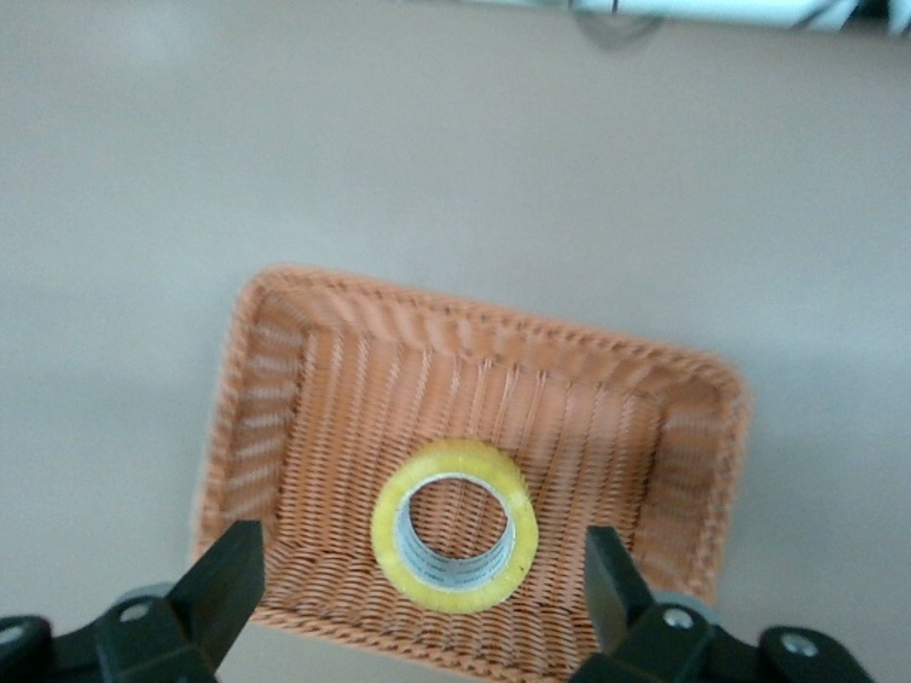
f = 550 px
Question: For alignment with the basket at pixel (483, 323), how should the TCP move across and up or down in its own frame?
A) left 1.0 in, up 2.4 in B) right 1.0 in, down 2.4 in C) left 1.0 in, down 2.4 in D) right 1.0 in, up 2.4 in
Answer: D

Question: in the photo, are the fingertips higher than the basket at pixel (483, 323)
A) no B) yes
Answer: A

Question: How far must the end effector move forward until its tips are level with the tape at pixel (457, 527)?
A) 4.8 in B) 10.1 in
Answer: B

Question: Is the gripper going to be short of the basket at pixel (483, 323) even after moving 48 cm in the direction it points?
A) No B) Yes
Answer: A

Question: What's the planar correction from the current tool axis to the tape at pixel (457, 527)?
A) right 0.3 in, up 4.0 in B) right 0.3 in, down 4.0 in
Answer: B

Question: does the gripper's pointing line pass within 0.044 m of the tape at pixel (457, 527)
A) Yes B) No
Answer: B

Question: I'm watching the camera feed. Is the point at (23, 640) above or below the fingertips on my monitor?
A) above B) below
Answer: B

